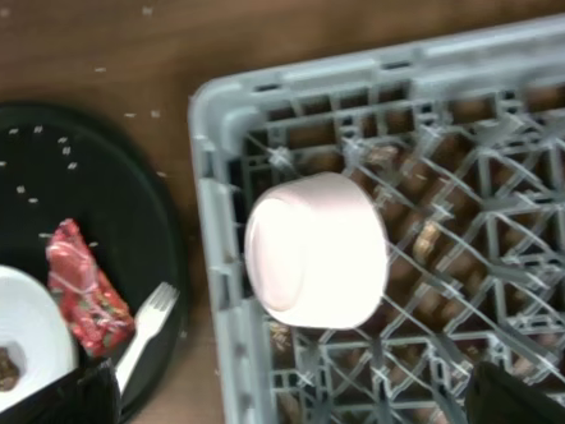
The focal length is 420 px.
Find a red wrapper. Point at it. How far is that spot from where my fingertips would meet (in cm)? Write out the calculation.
Where the fingertips would meet: pixel (285, 381), depth ≈ 9.5 cm
Red wrapper: pixel (92, 307), depth ≈ 40.7 cm
Ahead = object depth − fingertip depth = 40.7 − 9.5 = 31.2 cm
Right of the fingertips ≈ -19.1 cm
Down from the fingertips ≈ 4.2 cm
Total distance = √(ahead² + right² + down²) = √(31.2² + (-19.1)² + 4.2²) = 36.8 cm
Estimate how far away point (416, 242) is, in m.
0.363
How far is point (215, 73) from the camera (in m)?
0.404
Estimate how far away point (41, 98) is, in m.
0.438
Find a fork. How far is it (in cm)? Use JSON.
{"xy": [157, 305], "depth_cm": 40.1}
